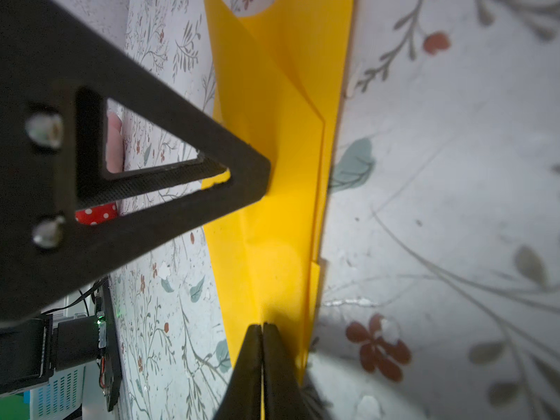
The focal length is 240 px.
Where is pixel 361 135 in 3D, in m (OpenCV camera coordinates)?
(0.025, -0.022, 0.075)

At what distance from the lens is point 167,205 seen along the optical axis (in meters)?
0.070

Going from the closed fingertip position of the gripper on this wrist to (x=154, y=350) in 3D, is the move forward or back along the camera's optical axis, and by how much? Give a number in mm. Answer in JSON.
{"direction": "forward", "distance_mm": 116}

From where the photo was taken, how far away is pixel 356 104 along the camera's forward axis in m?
0.076

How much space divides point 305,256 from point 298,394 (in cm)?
3.8

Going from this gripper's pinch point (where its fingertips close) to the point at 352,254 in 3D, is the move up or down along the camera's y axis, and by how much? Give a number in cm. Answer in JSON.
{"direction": "up", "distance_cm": 3.5}

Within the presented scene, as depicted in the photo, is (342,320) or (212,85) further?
(212,85)

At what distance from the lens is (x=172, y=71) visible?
0.208 metres

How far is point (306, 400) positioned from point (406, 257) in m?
0.061

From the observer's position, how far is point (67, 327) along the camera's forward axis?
12.63 inches

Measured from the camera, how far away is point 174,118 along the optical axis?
61 mm

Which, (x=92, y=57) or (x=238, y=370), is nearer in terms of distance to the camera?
(x=92, y=57)

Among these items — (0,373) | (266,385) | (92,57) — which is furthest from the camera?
(0,373)

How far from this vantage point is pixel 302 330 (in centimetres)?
8.6

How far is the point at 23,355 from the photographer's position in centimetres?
26.9

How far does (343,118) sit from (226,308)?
10.1 cm

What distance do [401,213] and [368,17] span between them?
0.058m

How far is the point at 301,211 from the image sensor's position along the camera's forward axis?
0.087 m

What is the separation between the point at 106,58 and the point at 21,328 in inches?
15.87

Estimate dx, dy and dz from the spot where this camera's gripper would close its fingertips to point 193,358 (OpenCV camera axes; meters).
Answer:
(-0.050, 0.043, 0.058)

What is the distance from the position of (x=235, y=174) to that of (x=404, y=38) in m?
0.062

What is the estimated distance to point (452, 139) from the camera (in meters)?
0.058

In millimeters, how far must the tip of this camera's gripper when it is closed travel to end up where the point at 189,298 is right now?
86

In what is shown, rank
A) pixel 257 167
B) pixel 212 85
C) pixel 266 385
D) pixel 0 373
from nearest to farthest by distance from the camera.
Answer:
pixel 266 385
pixel 257 167
pixel 212 85
pixel 0 373

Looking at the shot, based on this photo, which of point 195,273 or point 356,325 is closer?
point 356,325

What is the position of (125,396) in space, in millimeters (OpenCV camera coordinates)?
(-190, 214, 281)

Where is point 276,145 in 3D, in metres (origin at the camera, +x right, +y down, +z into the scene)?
(-0.002, -0.025, 0.095)
